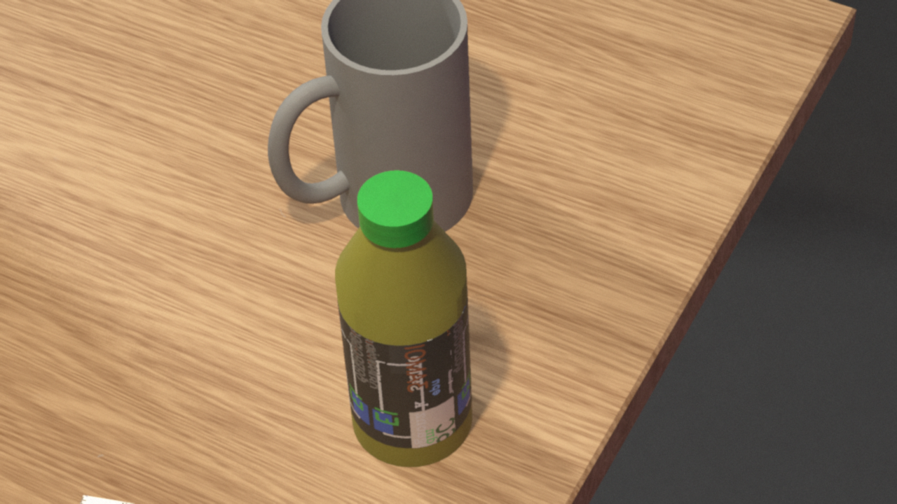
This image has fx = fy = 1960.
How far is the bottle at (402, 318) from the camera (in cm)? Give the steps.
Real size ≈ 5.3 cm
Endpoints: (340, 322), (468, 315)
Size in pixels = √((468 - 340)² + (322 - 315)²) = 128 px
Distance = focal length · real size / size in pixels = 1960 · 5.3 / 128 = 81.2 cm
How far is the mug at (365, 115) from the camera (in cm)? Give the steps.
Real size ≈ 9.4 cm
Endpoints: (275, 115), (470, 115)
Size in pixels = 470 - 275 = 195 px
Distance = focal length · real size / size in pixels = 1960 · 9.4 / 195 = 94.5 cm
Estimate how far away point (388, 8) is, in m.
0.926
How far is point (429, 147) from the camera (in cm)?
91.1
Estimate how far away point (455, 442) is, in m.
0.872
